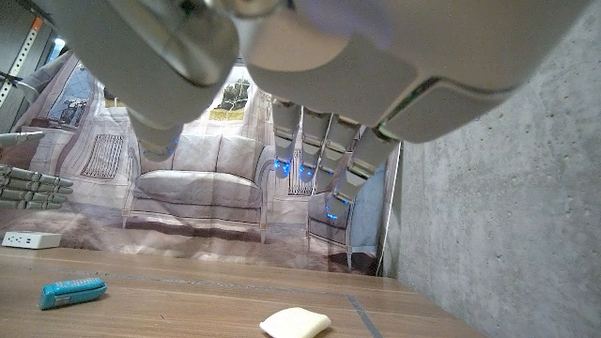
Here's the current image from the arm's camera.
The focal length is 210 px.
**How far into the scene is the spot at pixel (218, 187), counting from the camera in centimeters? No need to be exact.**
82

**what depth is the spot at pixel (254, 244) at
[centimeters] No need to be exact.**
81

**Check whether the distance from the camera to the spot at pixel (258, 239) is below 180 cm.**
Yep

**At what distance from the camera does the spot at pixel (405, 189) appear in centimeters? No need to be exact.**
80

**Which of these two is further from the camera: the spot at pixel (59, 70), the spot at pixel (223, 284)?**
spot at pixel (59, 70)

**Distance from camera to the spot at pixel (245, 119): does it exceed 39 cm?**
Yep

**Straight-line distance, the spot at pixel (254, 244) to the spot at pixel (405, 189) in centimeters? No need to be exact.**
61

